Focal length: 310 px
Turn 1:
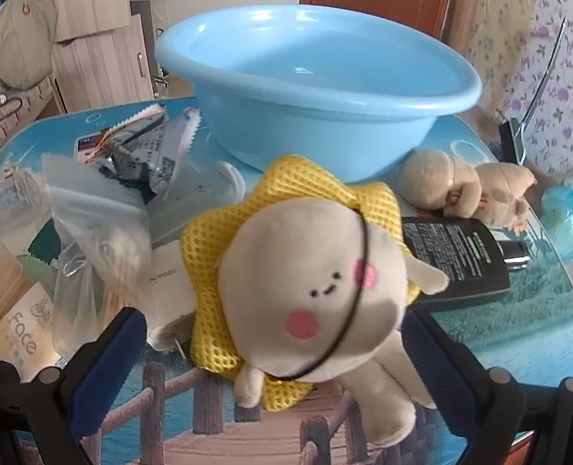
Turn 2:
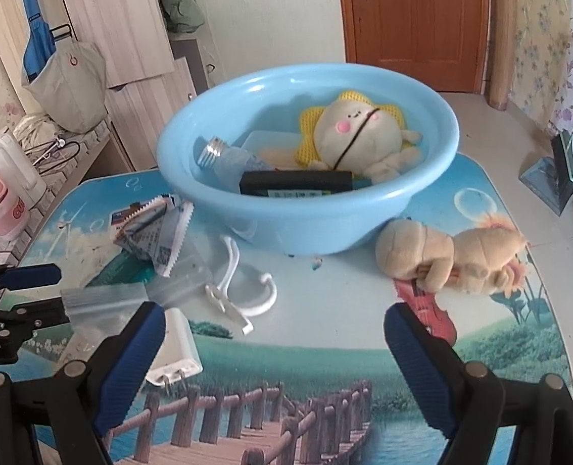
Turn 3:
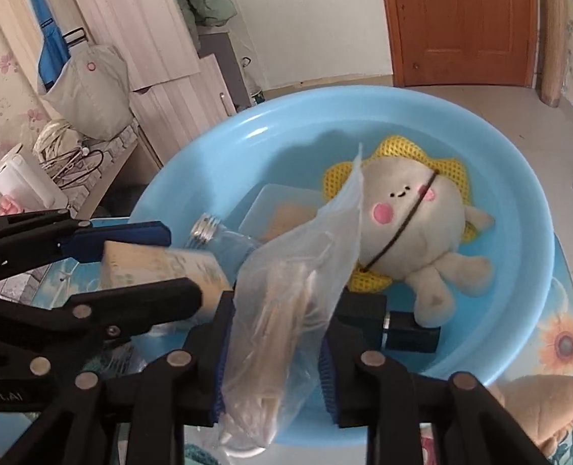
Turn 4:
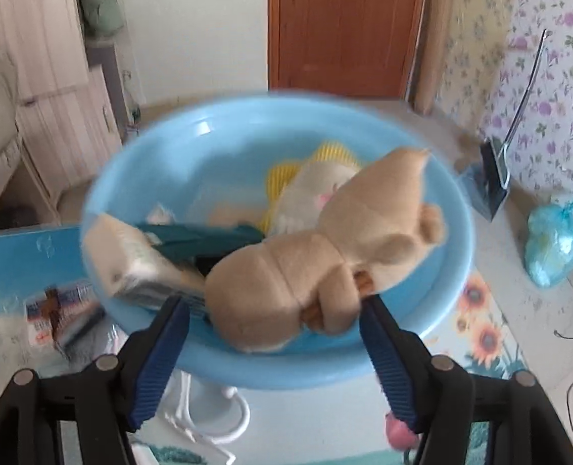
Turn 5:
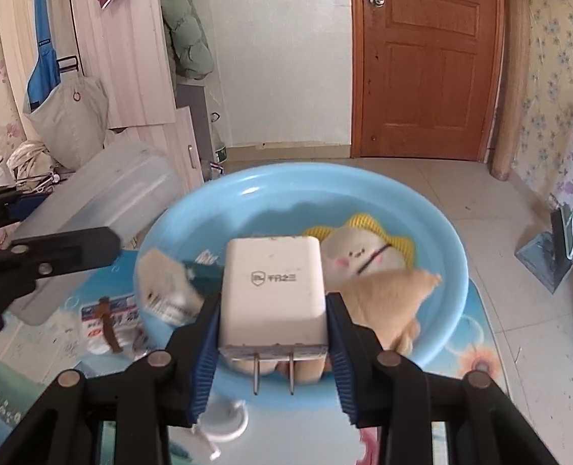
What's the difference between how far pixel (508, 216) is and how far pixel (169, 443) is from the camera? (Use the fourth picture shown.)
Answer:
94.2 cm.
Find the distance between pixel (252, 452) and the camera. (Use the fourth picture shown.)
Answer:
Maybe 15.7 cm.
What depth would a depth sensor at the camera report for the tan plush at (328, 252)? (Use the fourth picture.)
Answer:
That's 11.2 cm.
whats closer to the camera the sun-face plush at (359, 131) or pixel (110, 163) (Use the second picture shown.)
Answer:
The sun-face plush at (359, 131) sits closer.
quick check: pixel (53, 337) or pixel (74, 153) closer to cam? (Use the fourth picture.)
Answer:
Closer: pixel (53, 337)
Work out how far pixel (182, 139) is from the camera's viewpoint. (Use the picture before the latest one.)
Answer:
25.3 cm, roughly.
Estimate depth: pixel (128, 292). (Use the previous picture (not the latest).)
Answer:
11.7 cm.
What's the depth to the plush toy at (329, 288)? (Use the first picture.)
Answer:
Maybe 10.5 cm.
